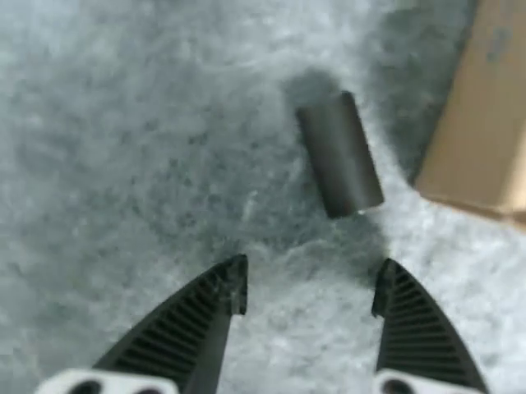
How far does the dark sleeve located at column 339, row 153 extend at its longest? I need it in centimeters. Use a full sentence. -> The object referred to as the dark sleeve located at column 339, row 153 is roughly 3.3 cm long.
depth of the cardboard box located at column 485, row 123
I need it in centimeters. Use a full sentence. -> The z-distance from the camera to the cardboard box located at column 485, row 123 is 8.7 cm.
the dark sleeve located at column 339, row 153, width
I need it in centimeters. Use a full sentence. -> The width of the dark sleeve located at column 339, row 153 is 1.7 cm.
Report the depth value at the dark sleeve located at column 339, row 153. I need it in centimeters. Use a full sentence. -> The dark sleeve located at column 339, row 153 is at a depth of 10.7 cm.
